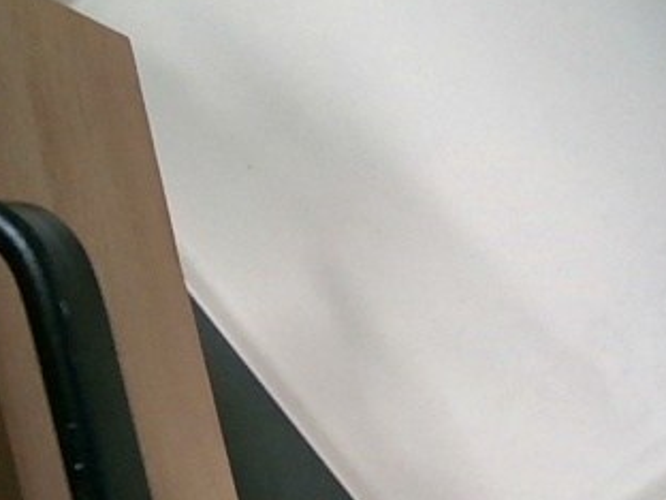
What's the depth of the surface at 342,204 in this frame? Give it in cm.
39.9 centimeters

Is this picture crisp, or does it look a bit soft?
A bit soft and grainy

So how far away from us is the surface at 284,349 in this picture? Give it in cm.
40.8 centimeters

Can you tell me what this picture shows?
A tilted close-up of a wood-grain panel with a curved black bar in front of it, beside a large plain whitish surface and a dark area beneath its edge.

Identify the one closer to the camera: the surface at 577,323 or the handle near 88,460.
the handle near 88,460

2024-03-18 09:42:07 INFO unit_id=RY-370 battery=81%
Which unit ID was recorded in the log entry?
RY-370

